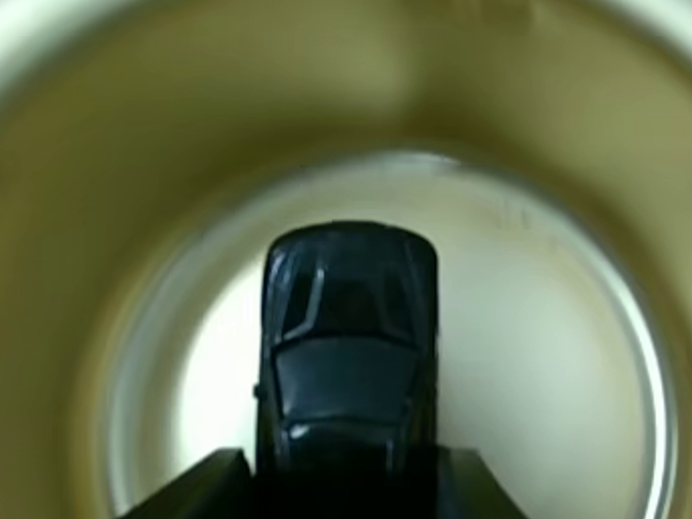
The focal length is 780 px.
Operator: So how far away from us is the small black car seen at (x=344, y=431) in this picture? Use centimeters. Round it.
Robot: approximately 11 centimeters
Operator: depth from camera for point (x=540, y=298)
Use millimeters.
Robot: approximately 164 millimeters
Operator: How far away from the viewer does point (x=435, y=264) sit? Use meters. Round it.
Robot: approximately 0.12 meters
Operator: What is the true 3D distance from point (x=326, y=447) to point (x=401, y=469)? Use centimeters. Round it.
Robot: approximately 1 centimeter
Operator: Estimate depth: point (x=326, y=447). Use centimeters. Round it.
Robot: approximately 11 centimeters
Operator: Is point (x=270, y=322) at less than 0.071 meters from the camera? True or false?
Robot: false
